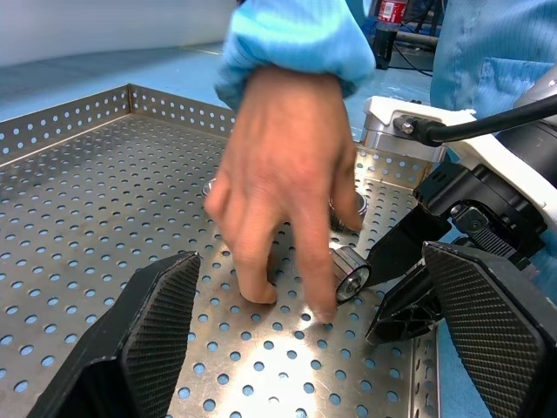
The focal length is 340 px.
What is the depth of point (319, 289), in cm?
19.8
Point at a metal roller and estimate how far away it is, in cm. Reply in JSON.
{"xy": [352, 272], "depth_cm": 22.4}
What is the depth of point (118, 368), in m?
0.06
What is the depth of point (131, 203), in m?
0.32
